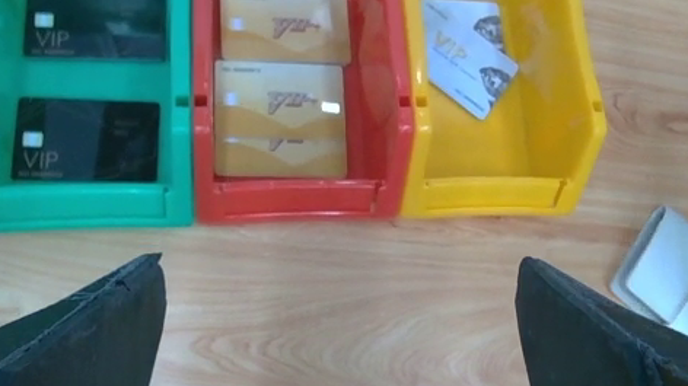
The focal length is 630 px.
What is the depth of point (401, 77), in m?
0.35
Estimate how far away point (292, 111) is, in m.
0.41
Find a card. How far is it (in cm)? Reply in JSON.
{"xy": [86, 142], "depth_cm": 38.6}
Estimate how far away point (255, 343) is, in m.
0.38
